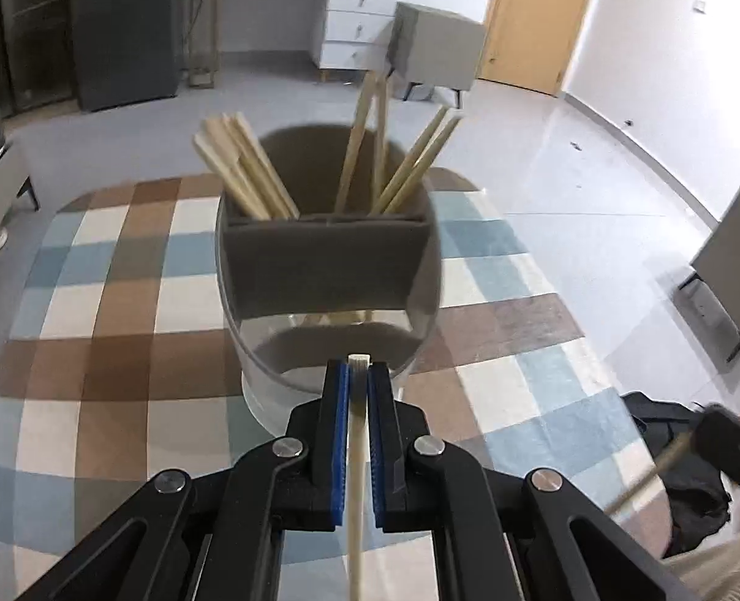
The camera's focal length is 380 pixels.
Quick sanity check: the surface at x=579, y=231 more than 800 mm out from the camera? yes
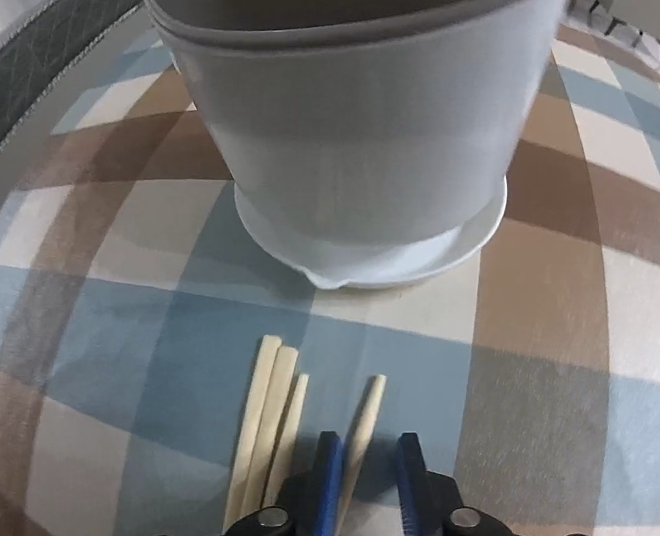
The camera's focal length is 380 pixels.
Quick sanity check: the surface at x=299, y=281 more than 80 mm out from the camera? yes
